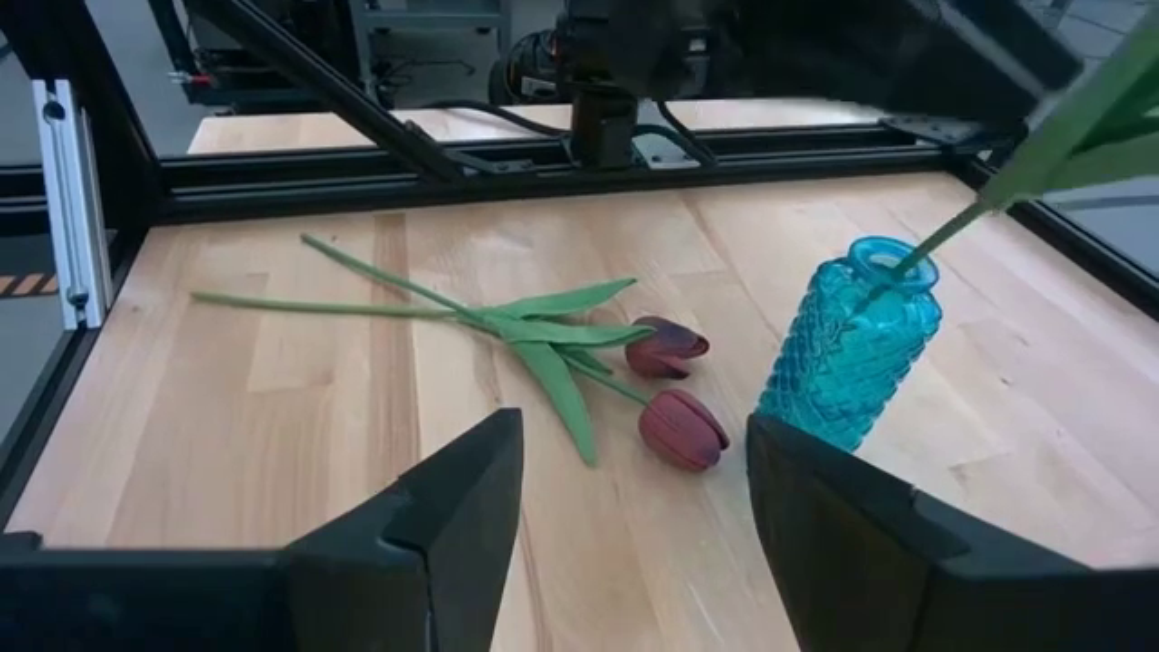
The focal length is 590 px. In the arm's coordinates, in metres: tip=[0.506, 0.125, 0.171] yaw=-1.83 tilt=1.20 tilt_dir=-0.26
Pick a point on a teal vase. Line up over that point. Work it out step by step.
Teal vase: at (852, 354)
Spot straight below the gripper: below the picture
Gap right in the picture ≈ 0.105 m
Gap up in the picture ≈ 0.108 m
Picture right, in the arm's axes = (cos(yaw), sin(yaw)) = (cos(-1.83), sin(-1.83)) = (-0.256, -0.967)
Picture up, in the arm's axes = (-sin(yaw), cos(yaw)) = (0.967, -0.256)
Move = gap right × picture right + gap up × picture up = 0.105 × (-0.256, -0.967) + 0.108 × (0.967, -0.256) = (0.078, -0.129) m
New position = tip + move = (0.506, 0.125) + (0.078, -0.129) = (0.584, -0.004) m
Distance to move = √(0.078² + (-0.129)²) = 0.151 m
Lined up to begin with (within 0.02 m)? 0.151 ≥ 0.02, so no
